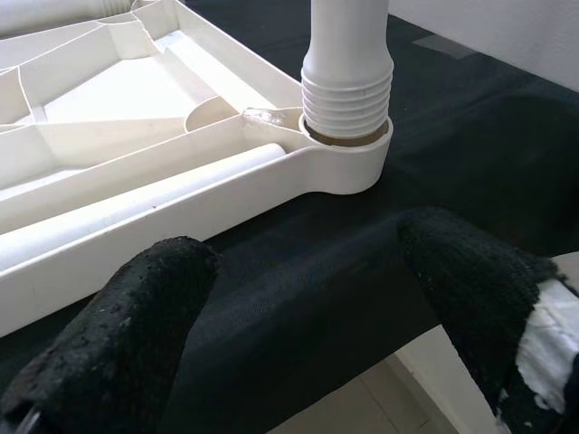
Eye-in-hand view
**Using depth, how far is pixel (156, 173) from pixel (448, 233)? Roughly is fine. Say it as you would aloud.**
Eighteen centimetres

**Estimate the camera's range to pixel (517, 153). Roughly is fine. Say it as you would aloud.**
Twenty-five centimetres

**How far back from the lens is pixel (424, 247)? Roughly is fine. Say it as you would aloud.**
Nine centimetres

